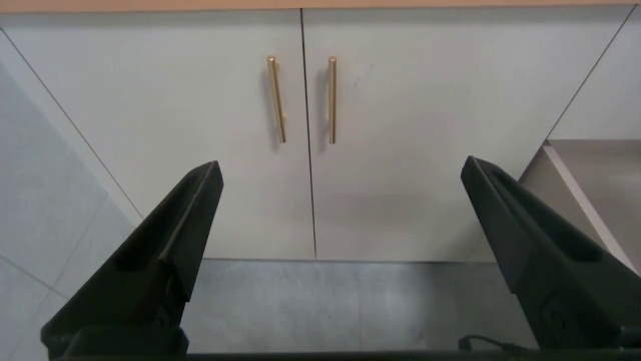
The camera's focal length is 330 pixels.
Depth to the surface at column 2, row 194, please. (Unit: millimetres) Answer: 456
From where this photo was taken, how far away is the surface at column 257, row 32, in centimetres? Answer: 42.8
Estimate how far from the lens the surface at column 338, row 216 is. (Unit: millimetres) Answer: 750
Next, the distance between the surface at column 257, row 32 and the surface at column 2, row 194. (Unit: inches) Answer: 16.8
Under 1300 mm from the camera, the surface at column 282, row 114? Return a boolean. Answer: True
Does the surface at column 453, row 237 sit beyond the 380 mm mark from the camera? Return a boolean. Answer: True
